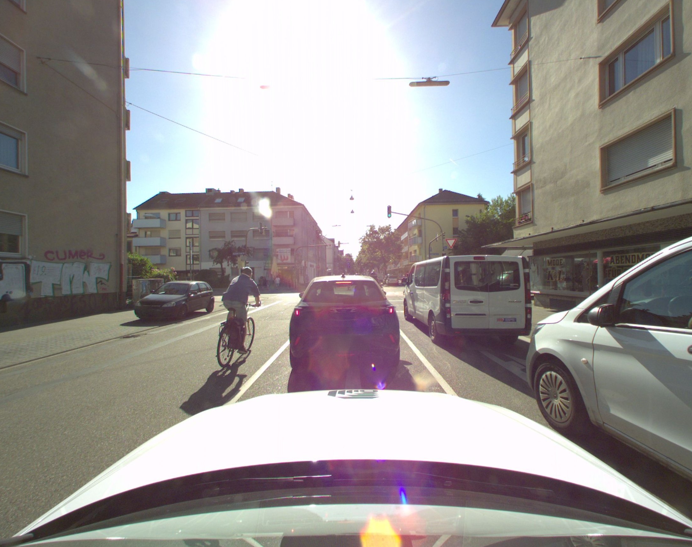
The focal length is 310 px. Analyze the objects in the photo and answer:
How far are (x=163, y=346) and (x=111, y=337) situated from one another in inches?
102

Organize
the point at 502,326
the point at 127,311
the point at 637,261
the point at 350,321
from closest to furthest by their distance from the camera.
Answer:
the point at 637,261
the point at 350,321
the point at 502,326
the point at 127,311

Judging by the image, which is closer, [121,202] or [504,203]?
[121,202]

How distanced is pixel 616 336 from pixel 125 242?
708 inches

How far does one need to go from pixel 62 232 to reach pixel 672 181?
64.0 ft

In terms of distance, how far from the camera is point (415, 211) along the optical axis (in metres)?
52.0

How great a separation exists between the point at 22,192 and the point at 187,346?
29.4ft

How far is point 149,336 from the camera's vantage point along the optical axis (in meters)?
8.38

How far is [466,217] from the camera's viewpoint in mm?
46529

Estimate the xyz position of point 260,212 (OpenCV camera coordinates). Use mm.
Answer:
(-13123, -9386, 47743)

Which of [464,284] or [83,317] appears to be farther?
[83,317]

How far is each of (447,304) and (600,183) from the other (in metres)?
8.18

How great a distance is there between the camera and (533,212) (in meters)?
13.8

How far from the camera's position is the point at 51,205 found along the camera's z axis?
37.2ft

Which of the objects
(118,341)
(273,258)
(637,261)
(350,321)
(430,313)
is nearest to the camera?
(637,261)

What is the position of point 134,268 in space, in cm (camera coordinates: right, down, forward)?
(-1189, -27, 1739)

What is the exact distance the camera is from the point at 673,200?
775cm

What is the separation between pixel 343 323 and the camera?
4644 mm

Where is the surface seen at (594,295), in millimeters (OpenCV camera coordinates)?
(2209, 194, 2706)

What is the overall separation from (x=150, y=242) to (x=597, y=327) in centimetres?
5431

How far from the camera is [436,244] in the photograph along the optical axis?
4672 cm

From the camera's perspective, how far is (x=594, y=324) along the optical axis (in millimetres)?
2471

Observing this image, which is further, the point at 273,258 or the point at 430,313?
the point at 273,258
